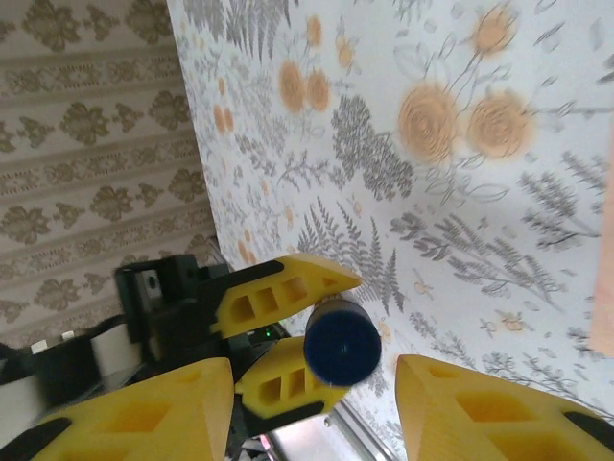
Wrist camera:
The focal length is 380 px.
Okay, how far behind the point at (593, 261) does the point at (216, 105) sit? (Unit: centimeters)

34.0

How much distance lies between the point at (216, 105) and the point at (19, 226), point to point? (Unit: centimeters)

40.3

whether the point at (19, 226) is farther from the viewer than the point at (389, 192)
Reply YES or NO.

YES.

Range to the point at (214, 239)? (Unit: centimeters)

78.9

Of the point at (179, 152) and the point at (576, 210), is the latter farther from the camera? Reply YES or NO.

NO.

What's the 3D distance the point at (214, 239) to the point at (179, 152)? (Unit: centimeters)

19.3

Calculate the distance from the point at (576, 210) to the point at (593, 261). (Unit: centimeters)

2.1

